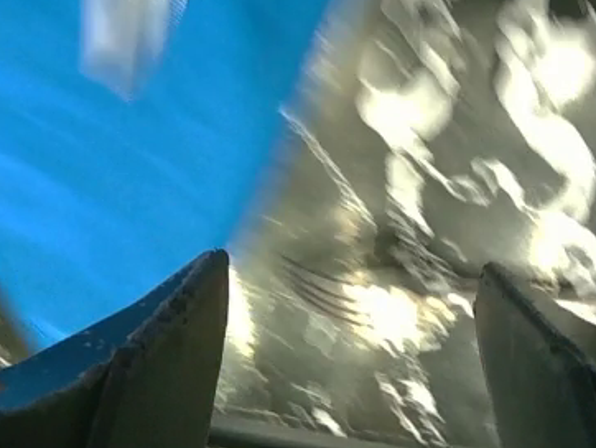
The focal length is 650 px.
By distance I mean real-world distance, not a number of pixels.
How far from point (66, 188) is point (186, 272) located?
0.437 feet

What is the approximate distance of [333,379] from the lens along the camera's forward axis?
28.8 centimetres

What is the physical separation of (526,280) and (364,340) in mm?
75

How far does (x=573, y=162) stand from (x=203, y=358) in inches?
4.57

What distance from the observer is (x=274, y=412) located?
322mm

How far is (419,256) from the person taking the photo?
0.723 ft

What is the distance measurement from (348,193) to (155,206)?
0.238ft

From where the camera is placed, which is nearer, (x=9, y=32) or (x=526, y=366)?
(x=526, y=366)

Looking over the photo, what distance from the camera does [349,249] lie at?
0.229m

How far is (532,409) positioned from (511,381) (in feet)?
0.048

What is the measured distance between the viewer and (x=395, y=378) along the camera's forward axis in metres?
0.273

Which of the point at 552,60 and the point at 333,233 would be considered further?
the point at 333,233

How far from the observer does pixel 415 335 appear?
0.250m

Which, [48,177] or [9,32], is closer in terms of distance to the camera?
[9,32]

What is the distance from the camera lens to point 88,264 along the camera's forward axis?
0.897 ft

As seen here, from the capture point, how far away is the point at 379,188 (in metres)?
0.206

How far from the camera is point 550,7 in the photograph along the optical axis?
15.0 cm

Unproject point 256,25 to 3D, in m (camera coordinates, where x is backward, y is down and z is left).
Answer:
(-0.175, -0.054, 0.011)

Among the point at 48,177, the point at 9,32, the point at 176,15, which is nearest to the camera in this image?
the point at 176,15

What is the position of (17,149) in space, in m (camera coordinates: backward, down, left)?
(-0.243, -0.028, 0.102)

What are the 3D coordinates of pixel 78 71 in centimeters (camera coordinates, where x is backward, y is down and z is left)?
(-20.9, -4.9, 7.0)

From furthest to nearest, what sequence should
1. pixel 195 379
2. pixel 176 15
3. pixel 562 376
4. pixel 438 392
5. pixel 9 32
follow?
pixel 438 392 > pixel 9 32 > pixel 176 15 > pixel 195 379 > pixel 562 376

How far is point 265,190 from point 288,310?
6.3 centimetres
